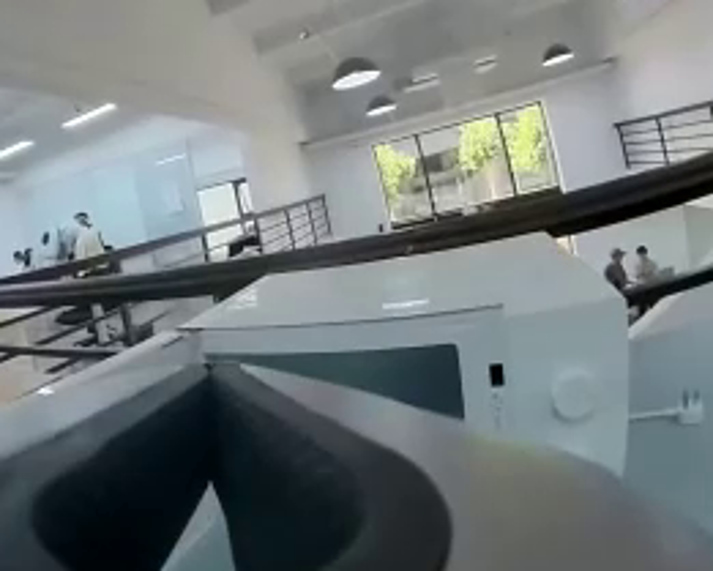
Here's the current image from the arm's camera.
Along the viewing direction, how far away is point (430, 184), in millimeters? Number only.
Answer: 6088
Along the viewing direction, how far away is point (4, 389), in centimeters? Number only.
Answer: 94.1
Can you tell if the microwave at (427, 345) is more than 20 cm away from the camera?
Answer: yes
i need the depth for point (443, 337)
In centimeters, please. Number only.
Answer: 41.3
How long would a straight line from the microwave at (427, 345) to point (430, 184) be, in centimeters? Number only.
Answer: 594.9
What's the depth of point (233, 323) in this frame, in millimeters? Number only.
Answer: 468
